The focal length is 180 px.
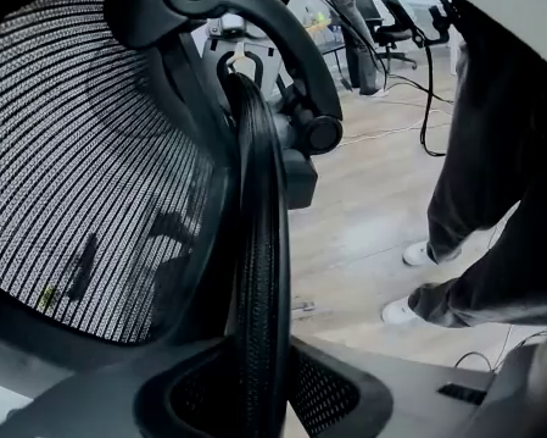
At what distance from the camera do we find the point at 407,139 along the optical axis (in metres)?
1.34

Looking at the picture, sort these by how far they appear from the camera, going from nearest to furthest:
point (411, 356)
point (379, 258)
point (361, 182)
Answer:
point (411, 356)
point (379, 258)
point (361, 182)

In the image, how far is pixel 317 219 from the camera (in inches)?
52.03

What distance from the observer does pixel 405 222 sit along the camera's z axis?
105.0cm

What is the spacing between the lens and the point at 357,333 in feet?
2.79

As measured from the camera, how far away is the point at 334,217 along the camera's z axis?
4.169 feet

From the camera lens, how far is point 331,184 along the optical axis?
1.42 m

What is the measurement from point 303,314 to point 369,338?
405 millimetres

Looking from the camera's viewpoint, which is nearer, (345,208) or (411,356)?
(411,356)

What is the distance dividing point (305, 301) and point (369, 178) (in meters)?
1.00

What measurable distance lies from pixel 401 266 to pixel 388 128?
1.26m

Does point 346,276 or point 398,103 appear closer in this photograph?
point 346,276

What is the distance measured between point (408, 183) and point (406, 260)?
57.7 centimetres

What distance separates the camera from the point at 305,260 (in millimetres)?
1197

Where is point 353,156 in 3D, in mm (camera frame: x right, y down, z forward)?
(665, -526, 1468)

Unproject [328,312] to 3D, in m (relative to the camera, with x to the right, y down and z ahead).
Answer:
(0.330, 0.542, 0.971)

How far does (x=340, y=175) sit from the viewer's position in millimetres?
1434

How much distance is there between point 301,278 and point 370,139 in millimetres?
1326

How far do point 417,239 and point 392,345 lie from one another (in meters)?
0.63

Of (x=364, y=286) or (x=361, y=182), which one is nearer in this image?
(x=364, y=286)

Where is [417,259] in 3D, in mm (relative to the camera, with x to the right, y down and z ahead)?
(812, 200, 880)

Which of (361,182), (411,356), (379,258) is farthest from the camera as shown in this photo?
(361,182)

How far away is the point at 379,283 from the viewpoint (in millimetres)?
942
